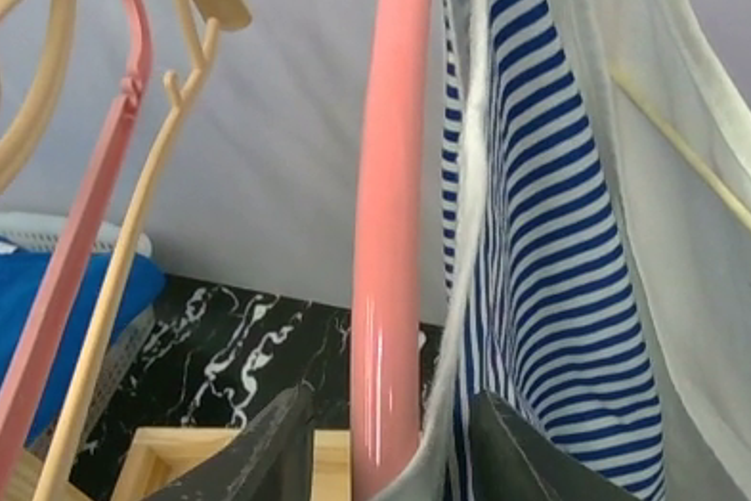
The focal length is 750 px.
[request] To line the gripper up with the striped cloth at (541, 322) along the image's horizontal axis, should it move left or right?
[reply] right
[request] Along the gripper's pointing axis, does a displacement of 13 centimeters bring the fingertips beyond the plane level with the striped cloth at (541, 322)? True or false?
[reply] true
